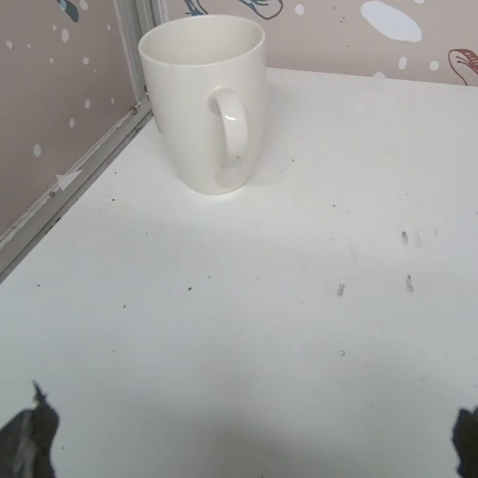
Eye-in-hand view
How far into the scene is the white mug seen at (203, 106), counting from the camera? Seen from the camera, the white mug seen at (203, 106) lies at a depth of 260 mm.
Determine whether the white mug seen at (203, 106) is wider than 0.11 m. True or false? false
